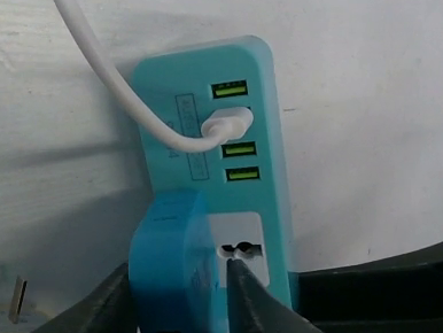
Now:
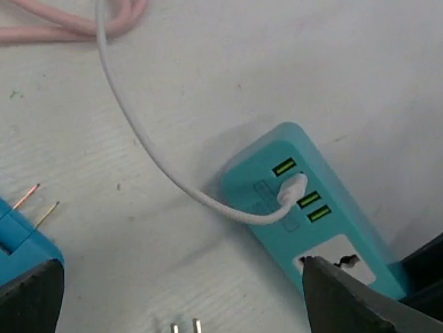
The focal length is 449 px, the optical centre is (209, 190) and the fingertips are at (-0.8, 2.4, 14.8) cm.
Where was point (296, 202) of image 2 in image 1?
[223, 144]
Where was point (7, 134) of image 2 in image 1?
out of view
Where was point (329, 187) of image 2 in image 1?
[273, 146]
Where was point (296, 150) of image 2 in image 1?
[257, 74]
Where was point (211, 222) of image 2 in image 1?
[98, 120]
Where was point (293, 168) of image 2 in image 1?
[240, 97]
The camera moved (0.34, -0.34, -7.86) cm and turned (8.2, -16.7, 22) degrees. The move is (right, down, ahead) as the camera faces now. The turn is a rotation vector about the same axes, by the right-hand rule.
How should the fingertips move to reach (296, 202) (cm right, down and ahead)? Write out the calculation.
Match in image 1: (223, 144)
Lens distortion: small
With the camera's turn undone = (223, 144) rotated by (-8.2, 16.7, -22) degrees = (348, 179)
Shift in x = 348 - 296 = 52 px
Pixels from centre = 348 - 209 = 139 px
Depth = (focal length * move right - pixels from centre * move ahead) / shift = (449 * 0.34 - 139 * (-7.86)) / 52 = (152.66 - (-1092.54)) / 52 = 1245.2 / 52 = 23.9 cm
Right of the camera = (x - centre x) * depth / focal length = (296 - 209) * 23.9 / 449 = 4.6 cm
Down from the camera = (y - centre y) * depth / focal length = (202 - 190) * 23.9 / 449 = 0.6 cm
Offset = (right, down, depth) - fingertips = (4.6, 0.6, 23.9) - (-0.8, 2.4, 14.8) = (5.4, -1.8, 9.1) cm
If I closed now, would that point be between the fingertips? no
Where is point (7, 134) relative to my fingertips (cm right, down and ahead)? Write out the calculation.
Match in image 1: out of view, so can't triangulate
Depth by eye ~ 22.1 cm
Right of the camera = (x - centre x) * depth / focal length = (7 - 209) * 22.1 / 449 = -9.9 cm
Down from the camera = (y - centre y) * depth / focal length = (134 - 190) * 22.1 / 449 = -2.8 cm
Offset = (right, down, depth) - fingertips = (-9.9, -2.8, 22.1) - (-0.8, 2.4, 14.8) = (-9.1, -5.2, 7.3) cm
If I closed now, would that point be between the fingertips? no
